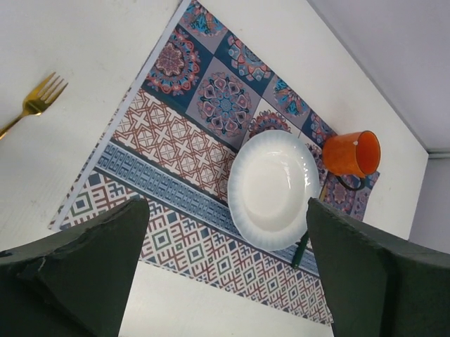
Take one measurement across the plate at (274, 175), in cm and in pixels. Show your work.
True size ≈ 20.5 cm
Edge pixels: (252, 245), (291, 135)
Apparent size = √((291 − 252)² + (245 − 135)²) = 117 px
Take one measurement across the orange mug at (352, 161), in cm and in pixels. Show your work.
True size ≈ 11.0 cm
Edge pixels: (326, 166), (380, 157)
Apparent size = √((380 − 326)² + (166 − 157)²) = 55 px
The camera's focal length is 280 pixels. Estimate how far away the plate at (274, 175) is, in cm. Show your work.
Distance from the camera = focal length × true size / apparent size = 280 × 20.5 / 117 = 49.1 cm
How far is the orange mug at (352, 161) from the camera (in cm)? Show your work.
Distance from the camera = focal length × true size / apparent size = 280 × 11.0 / 55 = 56.0 cm
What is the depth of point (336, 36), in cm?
63.6
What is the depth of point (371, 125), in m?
0.705
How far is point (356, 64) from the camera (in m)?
0.672
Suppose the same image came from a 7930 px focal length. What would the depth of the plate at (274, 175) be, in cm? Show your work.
Distance from the camera = focal length × true size / apparent size = 7930 × 20.5 / 117 = 1389.4 cm
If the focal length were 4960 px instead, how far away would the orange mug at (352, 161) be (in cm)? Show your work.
Distance from the camera = focal length × true size / apparent size = 4960 × 11.0 / 55 = 992.0 cm
